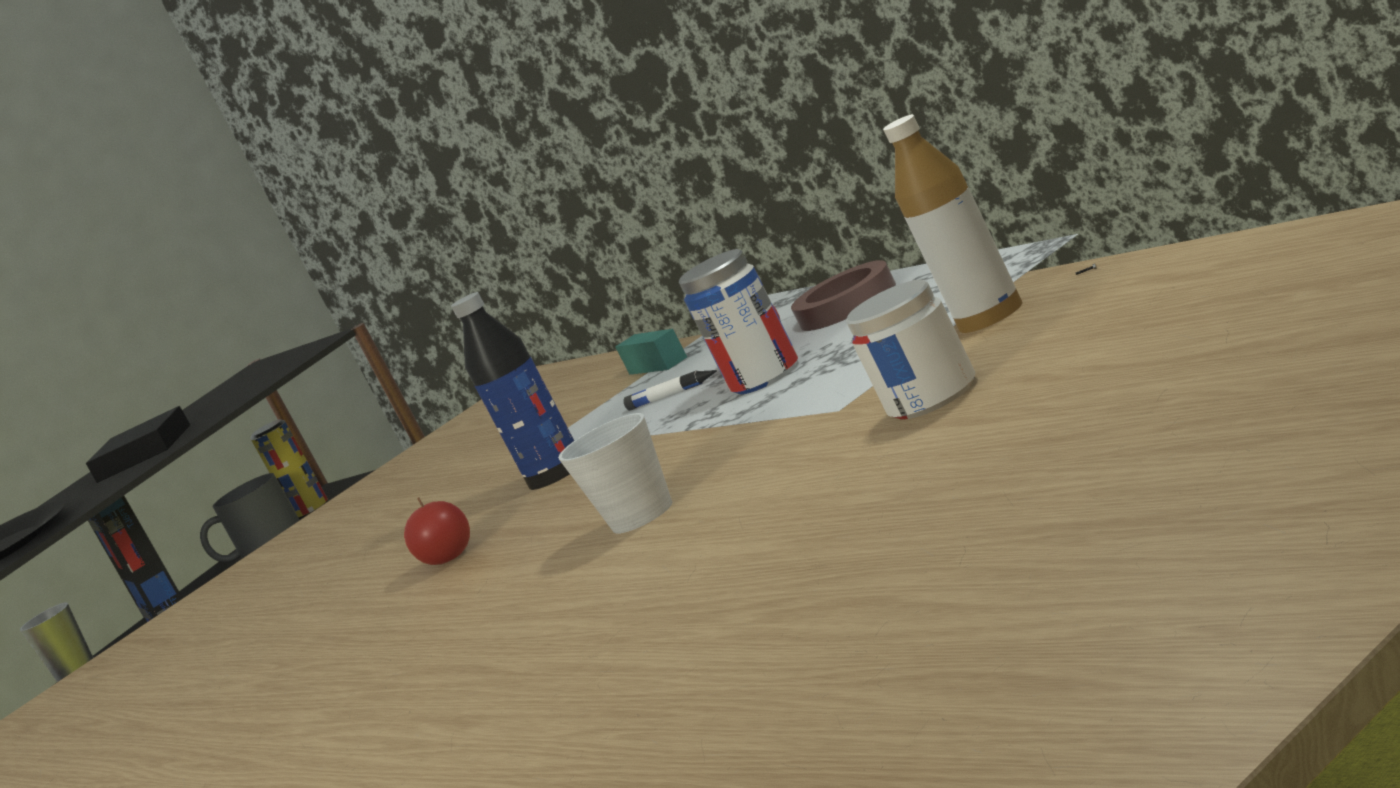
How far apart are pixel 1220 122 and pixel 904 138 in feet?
8.694

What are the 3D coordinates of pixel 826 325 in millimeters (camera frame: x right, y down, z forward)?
(130, -70, 2616)

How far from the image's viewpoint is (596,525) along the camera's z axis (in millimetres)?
2323

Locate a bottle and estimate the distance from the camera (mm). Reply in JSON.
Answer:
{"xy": [513, 394], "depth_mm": 2526}

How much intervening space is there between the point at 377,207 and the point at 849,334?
3.758 metres

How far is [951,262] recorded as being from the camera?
7.575 feet

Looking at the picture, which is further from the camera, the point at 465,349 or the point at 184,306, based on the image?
the point at 184,306

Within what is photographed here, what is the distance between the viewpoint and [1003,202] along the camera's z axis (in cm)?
516.3

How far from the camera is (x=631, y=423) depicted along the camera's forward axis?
7.499 feet

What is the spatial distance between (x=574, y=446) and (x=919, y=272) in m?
0.524

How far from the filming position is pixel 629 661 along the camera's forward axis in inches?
75.49

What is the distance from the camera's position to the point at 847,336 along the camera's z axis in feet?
8.325

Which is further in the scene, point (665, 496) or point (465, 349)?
point (465, 349)

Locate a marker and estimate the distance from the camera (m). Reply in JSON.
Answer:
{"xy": [666, 389], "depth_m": 2.651}

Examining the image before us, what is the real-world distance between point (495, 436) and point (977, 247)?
30.38 inches

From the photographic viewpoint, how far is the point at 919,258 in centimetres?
534.3

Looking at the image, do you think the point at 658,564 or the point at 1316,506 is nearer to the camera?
the point at 1316,506

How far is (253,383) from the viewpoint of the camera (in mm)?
3448

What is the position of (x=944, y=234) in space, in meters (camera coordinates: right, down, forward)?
(0.220, -0.144, 2.301)
